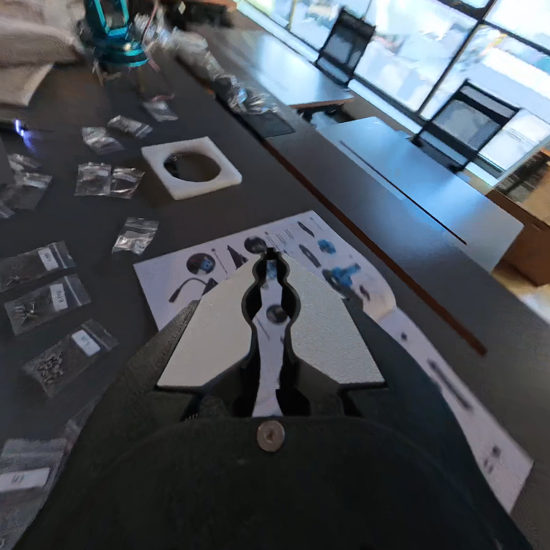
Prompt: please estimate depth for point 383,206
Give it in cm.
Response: ~45.8 cm

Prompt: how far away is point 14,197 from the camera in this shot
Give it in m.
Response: ~0.285 m

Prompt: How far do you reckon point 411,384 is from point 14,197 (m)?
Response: ~0.442 m

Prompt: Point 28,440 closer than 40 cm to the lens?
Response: yes

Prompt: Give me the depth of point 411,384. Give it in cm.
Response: ~6.4 cm

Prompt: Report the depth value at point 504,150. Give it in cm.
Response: ~239.8 cm

